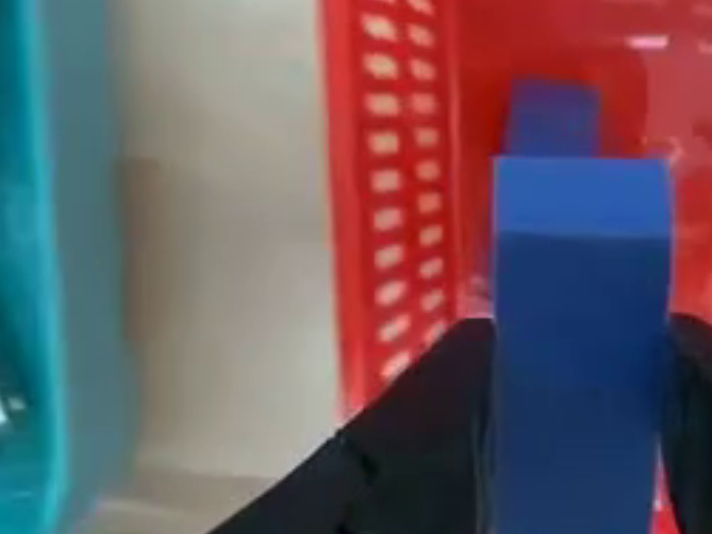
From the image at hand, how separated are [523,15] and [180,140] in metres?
0.086

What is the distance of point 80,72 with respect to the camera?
0.197m

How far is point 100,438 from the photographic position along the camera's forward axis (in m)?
0.208

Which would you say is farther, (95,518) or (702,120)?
(95,518)

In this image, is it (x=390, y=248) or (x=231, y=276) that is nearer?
(x=390, y=248)

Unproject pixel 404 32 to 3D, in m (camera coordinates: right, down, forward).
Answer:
(0.010, -0.046, 0.183)

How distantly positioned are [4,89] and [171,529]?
11.3 cm

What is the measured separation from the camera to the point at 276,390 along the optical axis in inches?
9.14

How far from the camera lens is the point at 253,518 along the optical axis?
0.218ft

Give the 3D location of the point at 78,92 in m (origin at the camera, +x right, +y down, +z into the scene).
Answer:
(-0.055, -0.035, 0.195)

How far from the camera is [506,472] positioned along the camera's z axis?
105mm

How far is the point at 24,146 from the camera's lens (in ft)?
0.755

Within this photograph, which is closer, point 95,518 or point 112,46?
point 112,46

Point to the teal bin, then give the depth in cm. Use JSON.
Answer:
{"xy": [69, 217], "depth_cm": 18.8}

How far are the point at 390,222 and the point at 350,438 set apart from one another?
0.341 ft

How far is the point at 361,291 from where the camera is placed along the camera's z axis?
0.541ft

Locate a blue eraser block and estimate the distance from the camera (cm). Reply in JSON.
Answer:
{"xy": [580, 379], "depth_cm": 10.0}

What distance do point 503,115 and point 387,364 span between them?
65 mm

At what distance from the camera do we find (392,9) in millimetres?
178
